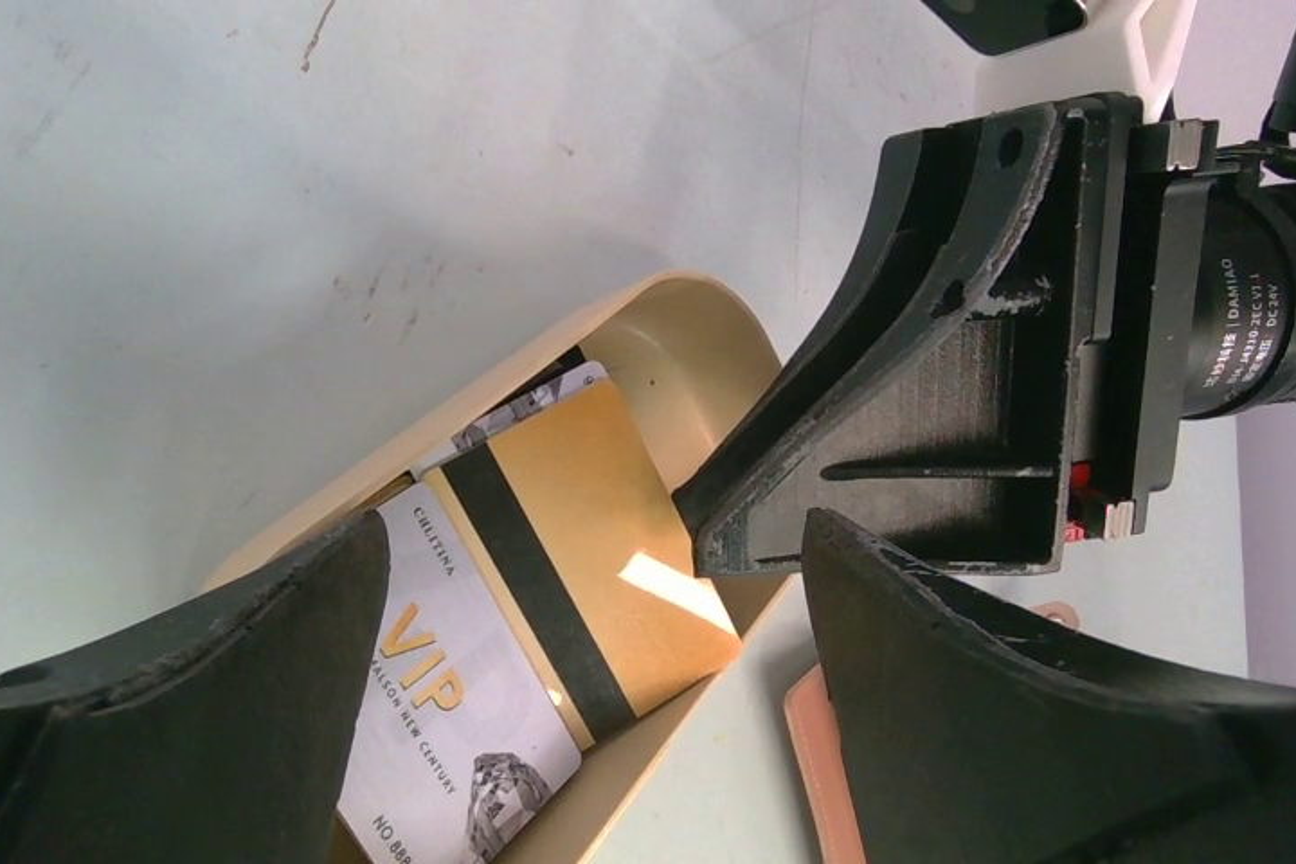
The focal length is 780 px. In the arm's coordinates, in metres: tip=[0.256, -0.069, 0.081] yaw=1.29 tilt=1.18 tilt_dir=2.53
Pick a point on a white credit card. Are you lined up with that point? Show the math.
White credit card: at (589, 373)
Where the gripper would land if it went straight down: (469, 537)
Error right in the image ≈ 0.027 m
Error up in the image ≈ 0.043 m
Image right, in the arm's axes = (cos(yaw), sin(yaw)) = (cos(1.29), sin(1.29)) = (0.277, 0.961)
Image up, in the arm's axes = (-sin(yaw), cos(yaw)) = (-0.961, 0.277)
Move = error right × image right + error up × image up = 0.027 × (0.277, 0.961) + 0.043 × (-0.961, 0.277) = (-0.034, 0.038) m
Goal = tip + move = (0.256, -0.069) + (-0.034, 0.038) = (0.222, -0.031) m
Length of the move = √((-0.034)² + 0.038²) = 0.051 m
Lined up (within 0.02 m)? 0.051 ≥ 0.02, so no
